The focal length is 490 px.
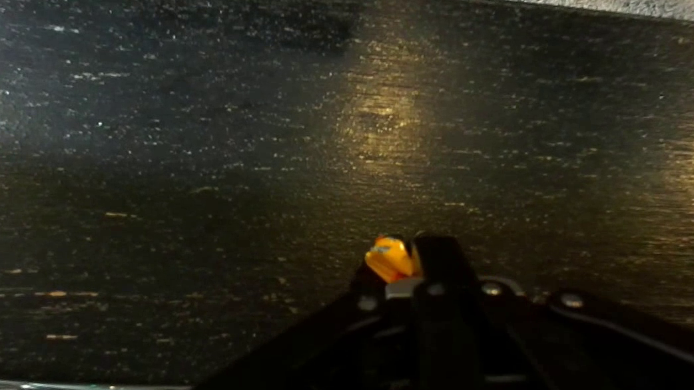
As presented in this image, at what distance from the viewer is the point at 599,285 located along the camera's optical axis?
8.42 inches

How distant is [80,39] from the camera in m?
0.21

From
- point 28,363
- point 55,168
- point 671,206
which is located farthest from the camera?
point 671,206

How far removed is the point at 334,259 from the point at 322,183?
0.03 m

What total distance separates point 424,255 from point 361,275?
0.174 ft

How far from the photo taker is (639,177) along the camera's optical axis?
0.763 feet

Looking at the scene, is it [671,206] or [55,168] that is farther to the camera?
[671,206]

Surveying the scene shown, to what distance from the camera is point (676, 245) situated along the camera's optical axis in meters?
0.22

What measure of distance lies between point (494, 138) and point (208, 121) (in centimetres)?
12.9

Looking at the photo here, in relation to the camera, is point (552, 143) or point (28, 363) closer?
point (28, 363)

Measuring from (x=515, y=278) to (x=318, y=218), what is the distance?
8.9 cm

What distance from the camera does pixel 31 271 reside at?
18.5 cm

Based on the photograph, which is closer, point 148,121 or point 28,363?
point 28,363

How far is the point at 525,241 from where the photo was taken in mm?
215

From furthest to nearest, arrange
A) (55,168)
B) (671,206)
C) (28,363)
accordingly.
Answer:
(671,206)
(55,168)
(28,363)

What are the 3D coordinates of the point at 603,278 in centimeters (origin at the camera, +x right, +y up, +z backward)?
(11.4, -3.7, -21.5)

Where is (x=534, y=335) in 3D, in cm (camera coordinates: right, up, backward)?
(3.8, -2.9, -9.9)

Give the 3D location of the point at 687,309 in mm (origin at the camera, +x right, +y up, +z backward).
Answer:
(152, -51, -216)

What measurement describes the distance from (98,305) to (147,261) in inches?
0.93

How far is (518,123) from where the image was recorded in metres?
0.23

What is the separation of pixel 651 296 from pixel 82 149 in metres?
0.25

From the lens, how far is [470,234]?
0.698 feet

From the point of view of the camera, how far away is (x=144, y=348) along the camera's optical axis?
0.599ft
